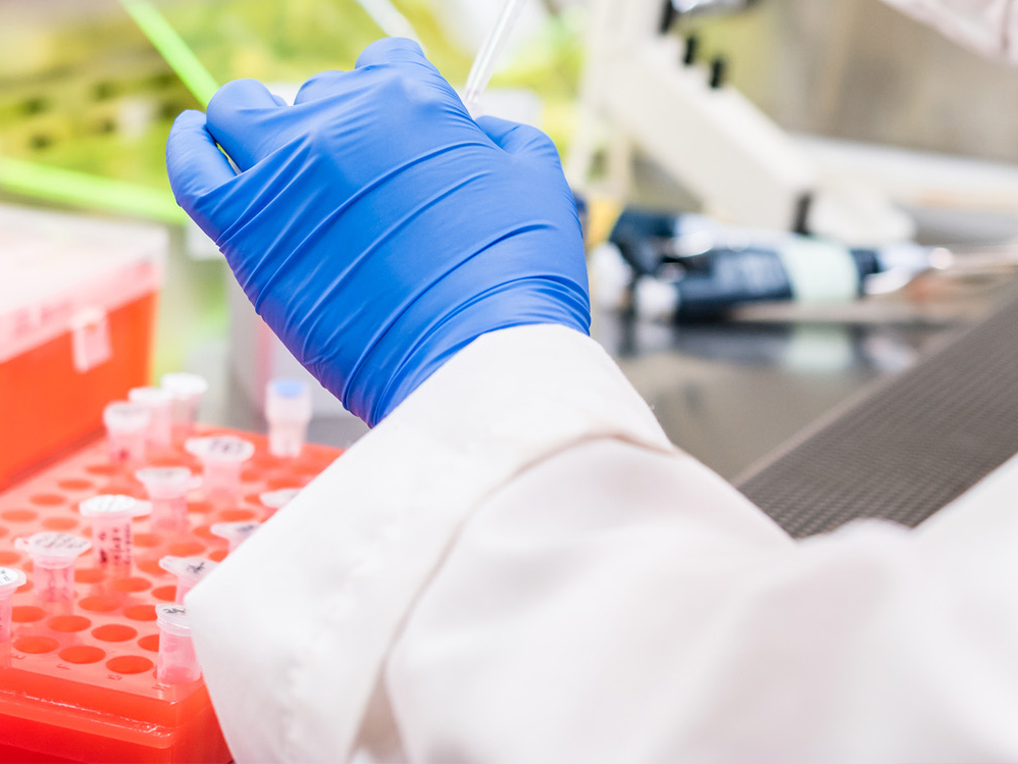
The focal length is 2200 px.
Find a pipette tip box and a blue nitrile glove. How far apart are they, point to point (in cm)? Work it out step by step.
Pipette tip box: pixel (11, 312), depth: about 62.2 cm
Blue nitrile glove: pixel (380, 218), depth: about 50.1 cm
Difference across the image: about 11.2 cm
Depth difference = 62.2 - 50.1 = 12.1 cm
Distance = sqrt(difference across the image^2 + depth difference^2) = sqrt(11.2^2 + 12.1^2) = 16.5 cm
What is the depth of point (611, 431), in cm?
45.7
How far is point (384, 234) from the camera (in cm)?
49.9
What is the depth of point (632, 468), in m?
0.459
